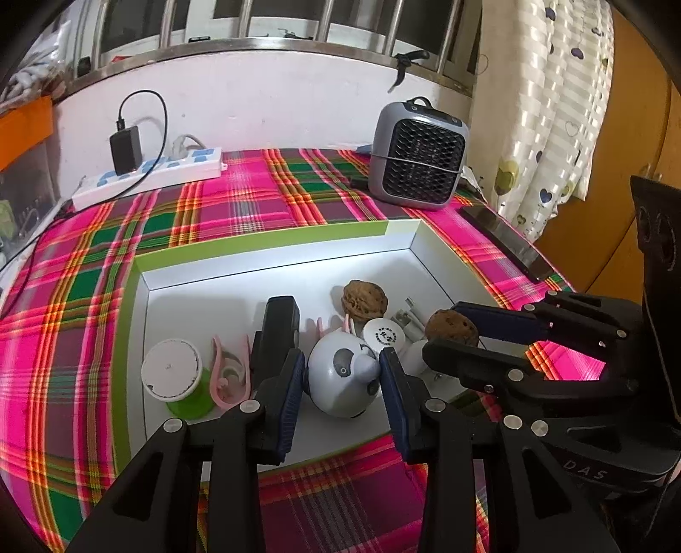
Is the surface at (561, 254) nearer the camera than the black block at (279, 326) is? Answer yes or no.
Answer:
No.
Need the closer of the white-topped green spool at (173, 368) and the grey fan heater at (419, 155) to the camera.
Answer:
The white-topped green spool.
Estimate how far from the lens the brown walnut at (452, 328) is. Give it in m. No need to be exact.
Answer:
Approx. 0.12 m.
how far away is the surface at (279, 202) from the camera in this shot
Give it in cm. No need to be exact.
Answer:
Approx. 28 cm.
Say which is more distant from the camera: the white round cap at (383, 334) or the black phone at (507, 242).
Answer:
The black phone.
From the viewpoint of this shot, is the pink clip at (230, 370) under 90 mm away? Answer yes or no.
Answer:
No.
